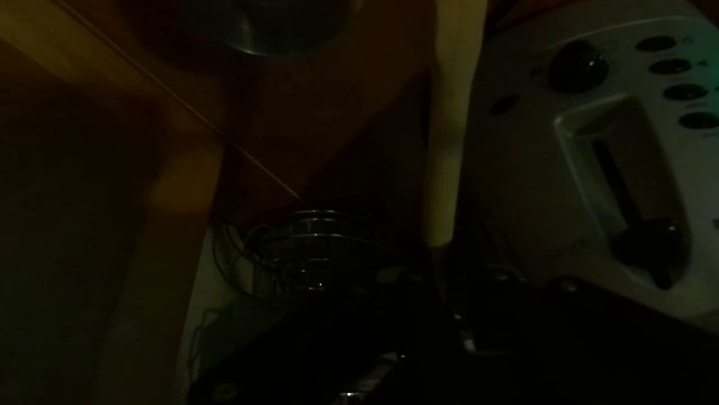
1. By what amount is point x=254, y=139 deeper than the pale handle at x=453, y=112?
~19.0cm
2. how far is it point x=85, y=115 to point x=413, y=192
~24.8cm
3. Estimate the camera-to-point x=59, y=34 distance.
~22.2cm
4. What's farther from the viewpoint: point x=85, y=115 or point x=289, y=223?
Point x=289, y=223
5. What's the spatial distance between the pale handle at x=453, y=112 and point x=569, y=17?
~13.8cm
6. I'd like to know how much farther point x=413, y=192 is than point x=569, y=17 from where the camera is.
~15.6cm
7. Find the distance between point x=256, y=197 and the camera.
~38.0cm
